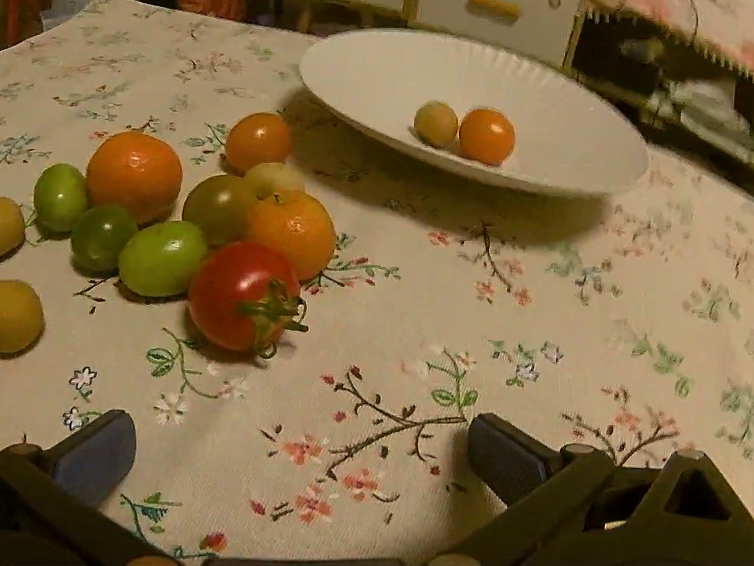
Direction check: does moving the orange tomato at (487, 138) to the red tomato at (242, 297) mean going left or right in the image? Left
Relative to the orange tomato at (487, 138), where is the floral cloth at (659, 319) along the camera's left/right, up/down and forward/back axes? 6 cm to the right, 9 cm down, 6 cm back
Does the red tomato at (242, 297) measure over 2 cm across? Yes
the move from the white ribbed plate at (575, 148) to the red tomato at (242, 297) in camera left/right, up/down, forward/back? 18 cm to the left, 9 cm down, 11 cm back
